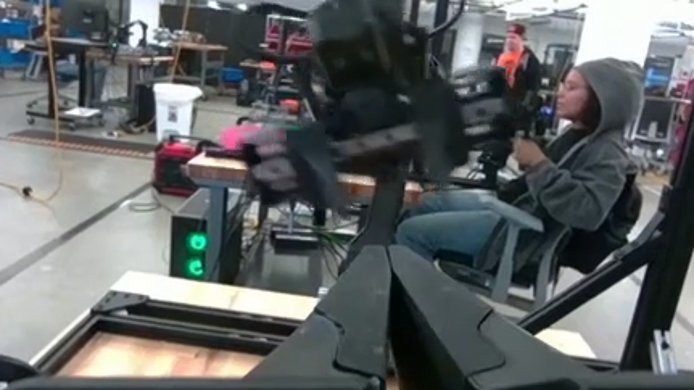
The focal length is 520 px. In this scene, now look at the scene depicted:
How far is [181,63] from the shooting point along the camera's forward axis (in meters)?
5.318

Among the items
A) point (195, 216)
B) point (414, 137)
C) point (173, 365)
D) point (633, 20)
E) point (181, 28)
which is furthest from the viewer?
point (181, 28)

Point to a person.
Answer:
(556, 168)

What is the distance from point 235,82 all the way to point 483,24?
2.512 metres

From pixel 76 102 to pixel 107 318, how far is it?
18.534 ft

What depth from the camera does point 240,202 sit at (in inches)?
88.46

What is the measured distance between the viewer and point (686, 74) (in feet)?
16.741

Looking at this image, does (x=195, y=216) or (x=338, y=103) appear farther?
(x=195, y=216)

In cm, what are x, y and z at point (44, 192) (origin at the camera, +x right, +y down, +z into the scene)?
(-223.6, -1.9, 380.1)

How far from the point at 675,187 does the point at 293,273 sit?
2.218m

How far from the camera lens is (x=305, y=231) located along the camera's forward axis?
2837 millimetres

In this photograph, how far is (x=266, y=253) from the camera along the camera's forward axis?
9.360 feet

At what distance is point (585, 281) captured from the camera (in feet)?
2.204

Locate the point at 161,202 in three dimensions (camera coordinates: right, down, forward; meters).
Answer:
(-1.400, 0.053, 3.923)

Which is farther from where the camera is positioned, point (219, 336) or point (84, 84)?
point (84, 84)

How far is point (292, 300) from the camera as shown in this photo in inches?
33.43

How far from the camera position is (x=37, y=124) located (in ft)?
18.000

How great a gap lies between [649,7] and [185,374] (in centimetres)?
531.4
